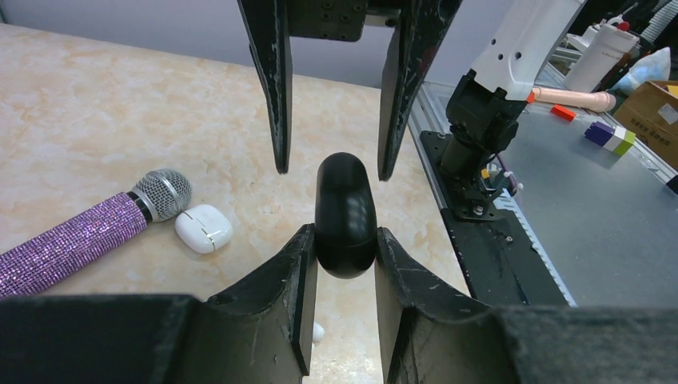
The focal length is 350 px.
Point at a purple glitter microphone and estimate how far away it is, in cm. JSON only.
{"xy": [57, 252], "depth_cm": 27.2}
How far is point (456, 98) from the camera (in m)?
0.45
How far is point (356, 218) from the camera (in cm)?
12.8
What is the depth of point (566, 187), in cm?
57.7
